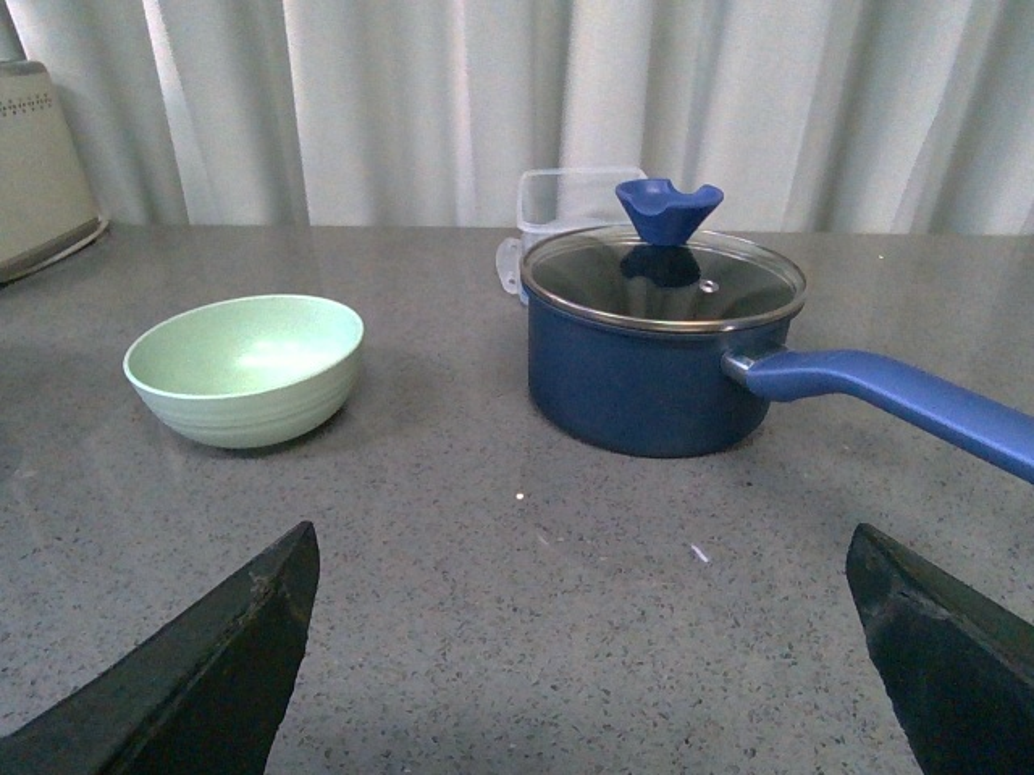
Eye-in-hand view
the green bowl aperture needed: 12 centimeters
